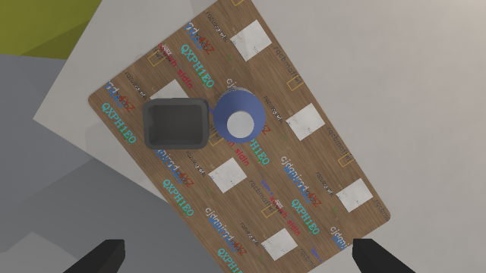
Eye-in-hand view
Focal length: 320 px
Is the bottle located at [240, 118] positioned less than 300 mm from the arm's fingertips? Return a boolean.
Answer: true
